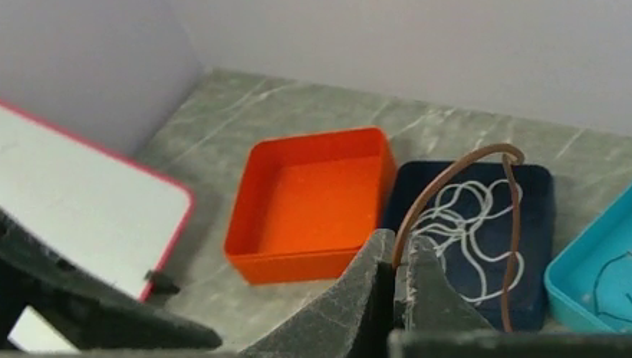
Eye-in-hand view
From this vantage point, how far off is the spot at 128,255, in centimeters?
78.6 cm
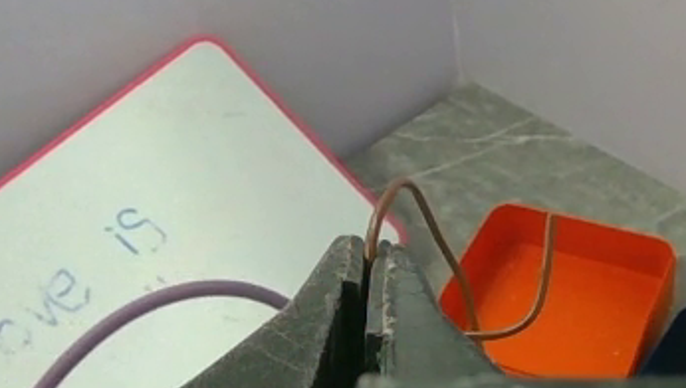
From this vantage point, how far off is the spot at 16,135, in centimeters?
81.7 cm
